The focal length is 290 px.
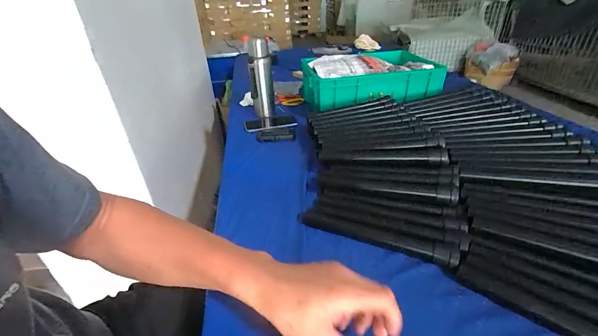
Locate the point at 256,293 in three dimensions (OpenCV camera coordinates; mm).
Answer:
(-41, 123, 284)

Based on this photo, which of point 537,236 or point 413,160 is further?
point 413,160

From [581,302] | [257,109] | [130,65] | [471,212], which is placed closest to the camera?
[581,302]

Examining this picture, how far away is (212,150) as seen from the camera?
73.55 inches

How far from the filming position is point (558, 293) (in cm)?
36.8

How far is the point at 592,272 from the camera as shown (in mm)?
378

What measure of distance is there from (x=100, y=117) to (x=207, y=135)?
1.030m

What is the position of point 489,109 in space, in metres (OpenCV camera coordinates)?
(0.482, -0.147, 0.733)

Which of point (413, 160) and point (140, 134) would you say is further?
point (140, 134)

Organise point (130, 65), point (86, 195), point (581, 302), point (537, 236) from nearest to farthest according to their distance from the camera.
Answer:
point (86, 195)
point (581, 302)
point (537, 236)
point (130, 65)

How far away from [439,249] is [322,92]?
21.84 inches

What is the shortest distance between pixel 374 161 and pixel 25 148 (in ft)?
1.687

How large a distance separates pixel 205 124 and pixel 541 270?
1.702m

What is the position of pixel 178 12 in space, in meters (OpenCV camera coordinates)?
(-0.628, -0.812, 1.509)

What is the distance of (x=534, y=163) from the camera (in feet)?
1.744

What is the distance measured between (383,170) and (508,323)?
0.303m

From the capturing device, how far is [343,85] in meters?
0.825

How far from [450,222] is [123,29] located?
1650 mm

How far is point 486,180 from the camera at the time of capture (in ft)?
1.725

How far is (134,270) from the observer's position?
0.336 metres

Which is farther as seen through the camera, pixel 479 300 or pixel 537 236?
pixel 537 236

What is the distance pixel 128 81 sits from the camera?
1589 millimetres

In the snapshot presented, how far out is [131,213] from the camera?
0.343 metres
